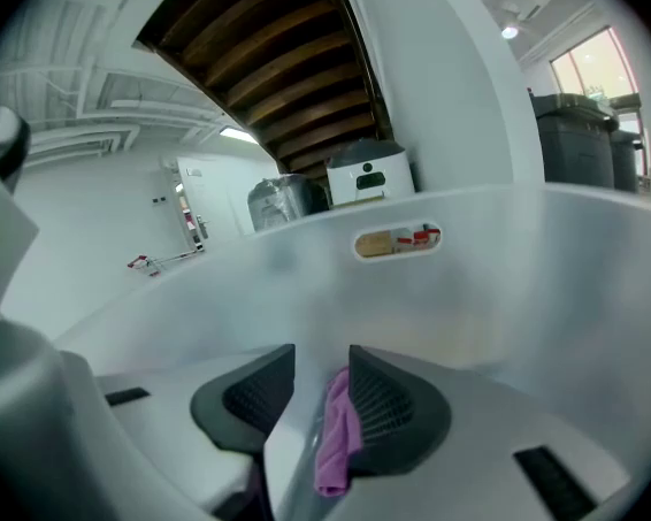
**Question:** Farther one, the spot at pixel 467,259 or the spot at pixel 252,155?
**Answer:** The more distant is the spot at pixel 252,155.

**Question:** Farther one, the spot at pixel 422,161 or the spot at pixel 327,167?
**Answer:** The more distant is the spot at pixel 327,167.

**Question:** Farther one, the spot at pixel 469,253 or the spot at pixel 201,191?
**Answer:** The more distant is the spot at pixel 201,191.

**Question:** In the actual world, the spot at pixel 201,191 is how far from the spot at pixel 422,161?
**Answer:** My estimate is 270.5 centimetres.

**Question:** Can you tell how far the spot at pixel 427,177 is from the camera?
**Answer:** Its depth is about 86.7 centimetres.

